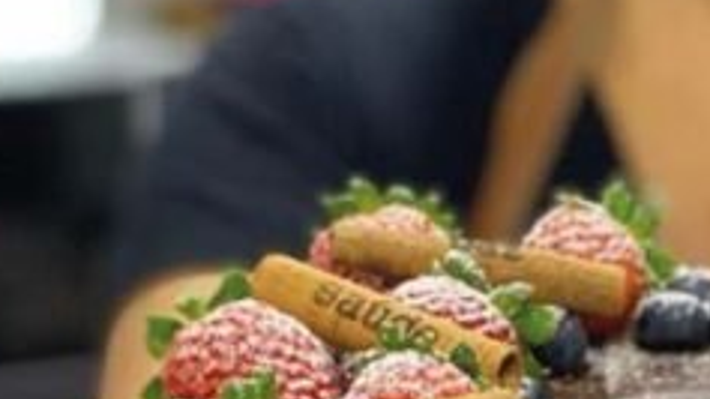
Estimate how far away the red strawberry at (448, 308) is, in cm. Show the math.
Endpoints: (390, 290), (517, 340)
True size ~ 4.0 cm
Apparent size = sqrt((517 - 390)**2 + (340 - 290)**2) = 136 px
Focal length ~ 2780 px
Depth = focal length * true size / apparent size = 2780 * 4.0 / 136 = 81.8 cm
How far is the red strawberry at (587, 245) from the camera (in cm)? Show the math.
Endpoints: (544, 210), (633, 309)
True size ~ 4.2 cm
Apparent size = sqrt((633 - 544)**2 + (309 - 210)**2) = 133 px
Depth = focal length * true size / apparent size = 2780 * 4.2 / 133 = 87.8 cm
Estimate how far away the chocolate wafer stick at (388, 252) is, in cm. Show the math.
Endpoints: (328, 228), (447, 251)
True size ~ 3.6 cm
Apparent size = sqrt((447 - 328)**2 + (251 - 228)**2) = 121 px
Depth = focal length * true size / apparent size = 2780 * 3.6 / 121 = 82.7 cm
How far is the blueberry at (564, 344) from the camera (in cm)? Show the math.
Endpoints: (560, 310), (560, 378)
True size ~ 2.1 cm
Apparent size = 378 - 310 = 68 px
Depth = focal length * true size / apparent size = 2780 * 2.1 / 68 = 85.9 cm
